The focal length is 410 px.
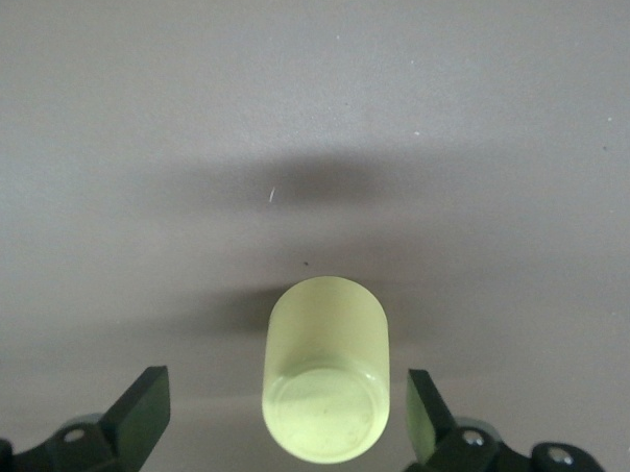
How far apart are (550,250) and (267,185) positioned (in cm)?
17.6

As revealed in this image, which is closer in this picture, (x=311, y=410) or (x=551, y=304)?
(x=311, y=410)

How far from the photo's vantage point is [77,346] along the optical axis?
0.872ft

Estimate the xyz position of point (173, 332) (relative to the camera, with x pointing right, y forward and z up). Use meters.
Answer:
(-0.091, 0.262, -0.063)

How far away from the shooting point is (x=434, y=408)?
0.12 meters

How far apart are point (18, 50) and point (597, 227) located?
0.36m

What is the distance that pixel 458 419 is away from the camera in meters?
0.26

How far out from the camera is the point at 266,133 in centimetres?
23.6

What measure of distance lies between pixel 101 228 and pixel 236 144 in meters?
0.10

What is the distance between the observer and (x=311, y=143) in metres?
0.24

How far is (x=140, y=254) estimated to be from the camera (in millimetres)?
253

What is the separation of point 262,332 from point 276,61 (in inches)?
6.49

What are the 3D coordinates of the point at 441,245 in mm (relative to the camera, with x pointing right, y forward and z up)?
(77, 245, -6)

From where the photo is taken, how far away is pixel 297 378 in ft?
0.56

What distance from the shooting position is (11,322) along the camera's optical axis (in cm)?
26.4

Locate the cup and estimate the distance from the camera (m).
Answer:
[325, 371], 0.170 m

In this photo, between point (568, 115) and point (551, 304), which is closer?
point (568, 115)

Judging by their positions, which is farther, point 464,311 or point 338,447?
point 464,311
